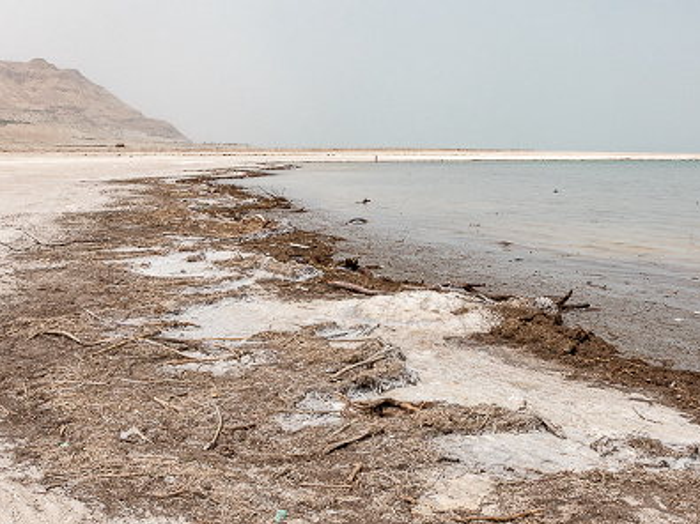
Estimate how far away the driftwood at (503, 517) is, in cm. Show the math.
Opposite edges: (454, 519), (541, 510)
Real size: about 40.8 cm
Apparent size = sqrt((541 - 454)^2 + (519 - 510)^2) = 87 px
Focal length: about 660 px
Depth = focal length * real size / apparent size = 660 * 40.8 / 87 = 309.5 cm
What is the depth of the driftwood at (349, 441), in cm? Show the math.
Opposite edges: (322, 451), (376, 430)
Real size: about 33.7 cm
Apparent size = sqrt((376 - 322)^2 + (451 - 430)^2) = 58 px
Depth = focal length * real size / apparent size = 660 * 33.7 / 58 = 383.5 cm
